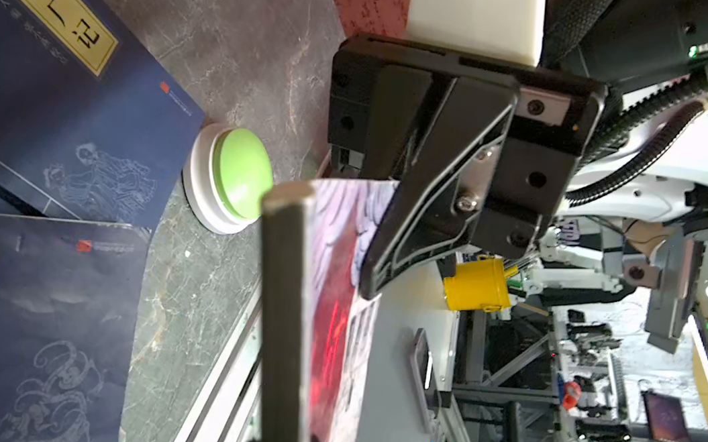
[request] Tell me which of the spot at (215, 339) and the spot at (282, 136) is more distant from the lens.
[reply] The spot at (282, 136) is further.
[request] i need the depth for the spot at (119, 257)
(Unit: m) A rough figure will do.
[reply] About 0.22 metres from the camera.
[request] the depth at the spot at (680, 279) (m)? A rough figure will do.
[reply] The camera is 0.77 metres from the spot at (680, 279).
